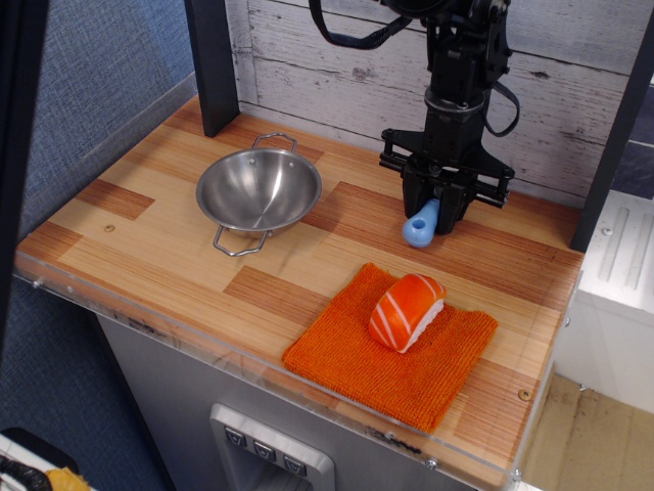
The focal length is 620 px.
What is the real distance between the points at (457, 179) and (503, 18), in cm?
12.1
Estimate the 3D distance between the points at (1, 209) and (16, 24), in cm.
4.5
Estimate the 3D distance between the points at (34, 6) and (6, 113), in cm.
2.5
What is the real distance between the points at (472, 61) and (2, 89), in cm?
30.6
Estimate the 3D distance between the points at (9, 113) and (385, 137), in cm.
34.7
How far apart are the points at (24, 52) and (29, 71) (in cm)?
0.5
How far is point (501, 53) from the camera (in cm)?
39.9
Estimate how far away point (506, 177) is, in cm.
43.1
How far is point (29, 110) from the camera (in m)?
0.15
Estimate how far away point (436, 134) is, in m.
0.43
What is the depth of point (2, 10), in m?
0.14
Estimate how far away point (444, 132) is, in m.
0.43
